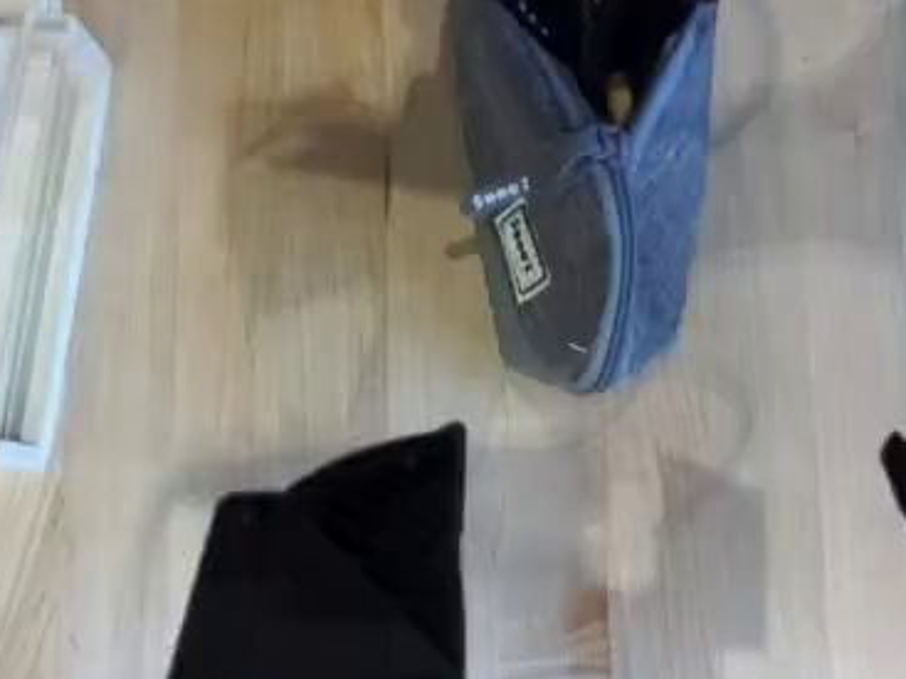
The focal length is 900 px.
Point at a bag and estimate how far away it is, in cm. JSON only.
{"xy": [586, 203], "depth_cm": 30.0}
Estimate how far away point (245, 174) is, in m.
0.398
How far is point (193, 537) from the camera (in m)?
0.376
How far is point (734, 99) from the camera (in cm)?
40.6
